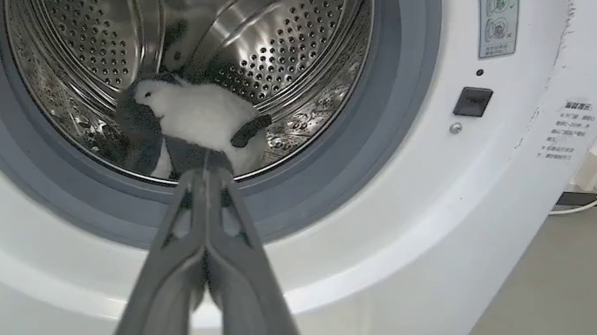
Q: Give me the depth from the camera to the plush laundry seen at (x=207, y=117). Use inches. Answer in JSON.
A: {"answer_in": 22}
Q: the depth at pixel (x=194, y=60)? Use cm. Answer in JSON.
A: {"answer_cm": 66}
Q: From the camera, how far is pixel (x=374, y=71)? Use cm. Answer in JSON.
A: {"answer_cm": 34}
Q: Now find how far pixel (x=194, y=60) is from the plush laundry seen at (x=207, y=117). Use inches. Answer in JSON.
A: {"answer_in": 7}
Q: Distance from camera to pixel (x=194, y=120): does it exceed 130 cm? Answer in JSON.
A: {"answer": false}
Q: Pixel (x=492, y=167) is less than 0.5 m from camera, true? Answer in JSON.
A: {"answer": true}
